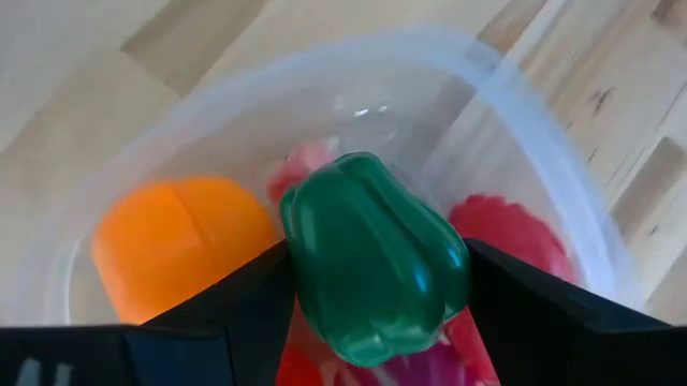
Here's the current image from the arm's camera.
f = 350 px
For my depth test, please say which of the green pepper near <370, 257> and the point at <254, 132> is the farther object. the point at <254, 132>
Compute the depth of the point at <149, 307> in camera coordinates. 9.4 cm
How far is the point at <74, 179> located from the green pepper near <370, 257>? 12.5 cm
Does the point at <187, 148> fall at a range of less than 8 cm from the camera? nope
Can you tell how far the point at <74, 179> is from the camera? 13.5 cm
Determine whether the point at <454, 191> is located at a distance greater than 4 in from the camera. yep
